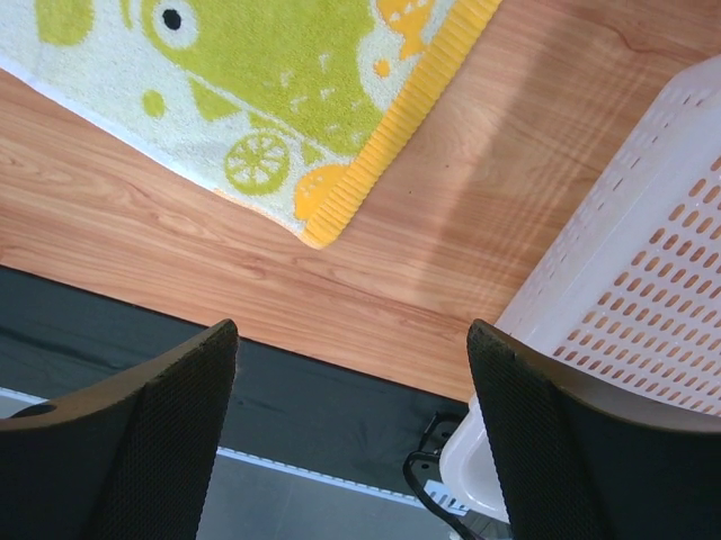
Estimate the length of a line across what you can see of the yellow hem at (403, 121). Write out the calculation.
Physical size ≈ 1.8 cm
Endpoints: (388, 111), (415, 129)
Apparent size = sqrt((415 - 388)^2 + (129 - 111)^2) = 32 px
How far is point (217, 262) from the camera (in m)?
0.285
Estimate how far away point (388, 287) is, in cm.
28.6
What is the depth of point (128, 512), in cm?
7.8
